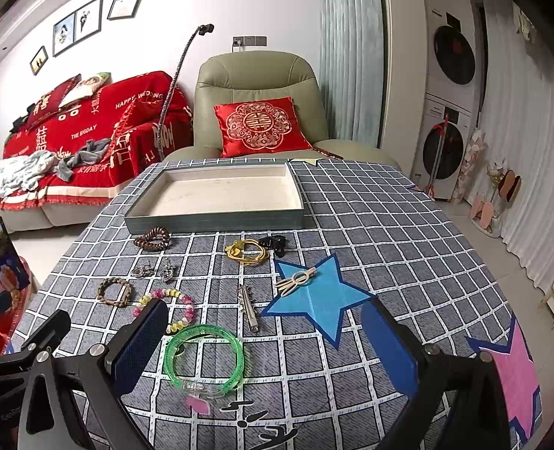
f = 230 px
Input: From the camera, how far is the empty tray near column 214, row 220? [millimeters] Leave out the unit.
Output: 324
Input: How far off is the spot at column 69, row 196 from whoever took this picture? [millimeters] Leave out the unit.
Output: 890
Input: Could you figure out which of the spot at column 110, row 67 and the checked tablecloth near column 362, row 220 is farther away?
Output: spot at column 110, row 67
Input: Estimate the distance from the camera to the spot at column 323, row 142. [millimeters] Leave out the unit.
Output: 1133
Input: Checking: how far is the spot at column 95, row 185 from my camera right now? [millimeters] Leave out the unit.
Output: 902
Input: Compute the depth of the spot at column 297, row 255 in camera coordinates. [millimeters] Leave out the unit.
Output: 303
Input: Guess how far the spot at column 191, row 178 is from the lens. [millimeters] Leave out the unit.
Output: 494
Input: depth from camera for the spot at column 397, row 188
[millimeters] Leave out the unit.
Output: 503
